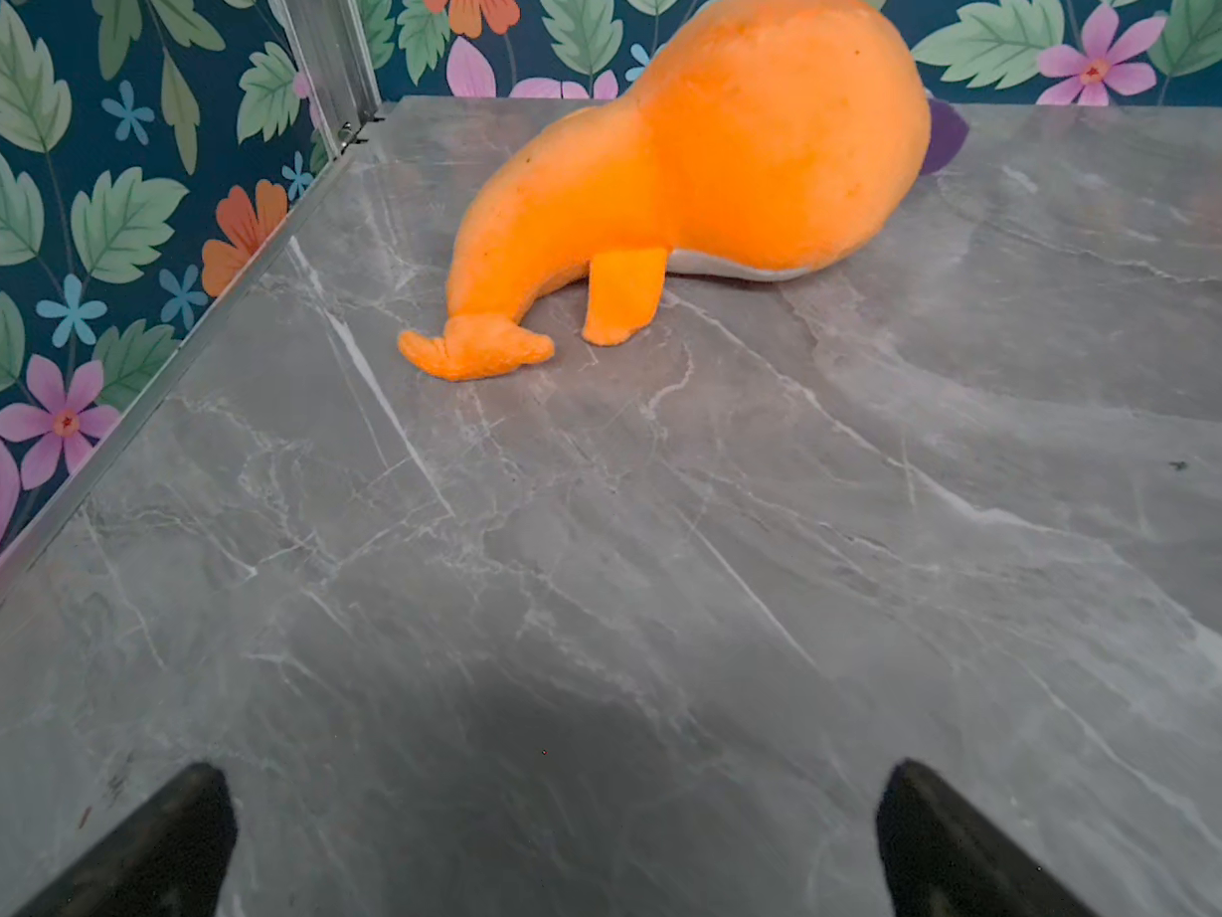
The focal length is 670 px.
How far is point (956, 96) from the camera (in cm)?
39.3
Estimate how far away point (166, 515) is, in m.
0.250
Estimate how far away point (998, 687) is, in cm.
18.2
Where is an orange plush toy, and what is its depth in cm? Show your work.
Location: (753, 158)
Edge pixels: (453, 252), (919, 78)
Span in the image = √((919 - 453)² + (252 - 78)²) = 497 px
Real span ≈ 18.4 cm
Depth = focal length · real span / span in the image = 670 · 18.4 / 497 = 24.8 cm
